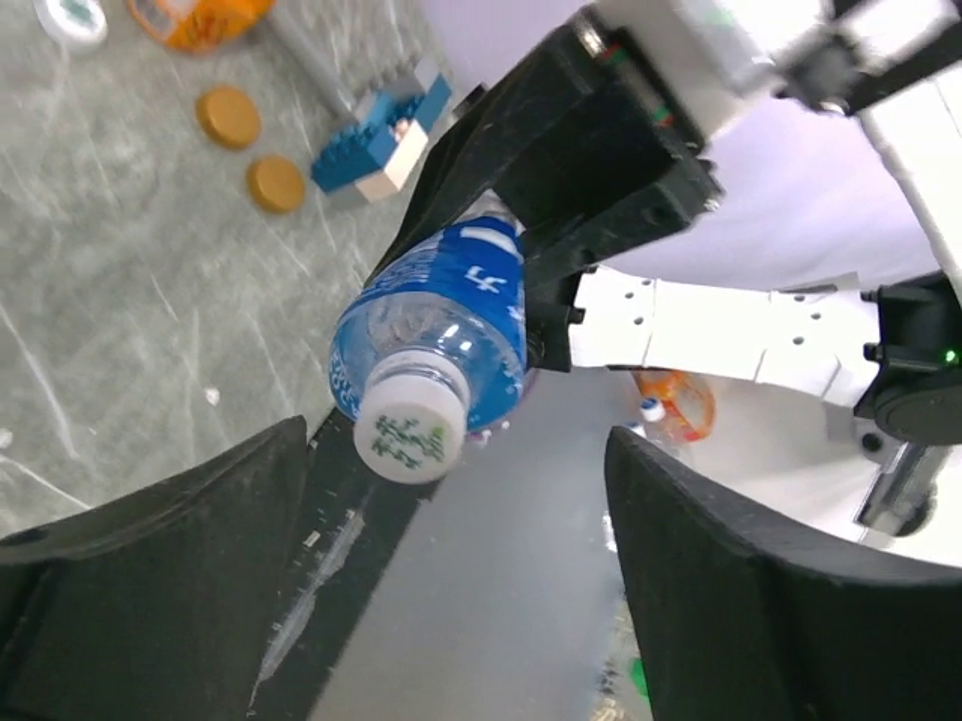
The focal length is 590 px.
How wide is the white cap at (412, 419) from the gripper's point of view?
2.8 centimeters
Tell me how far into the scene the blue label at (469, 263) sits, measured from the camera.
19.2 centimeters
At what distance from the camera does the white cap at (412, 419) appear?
15.4 centimeters
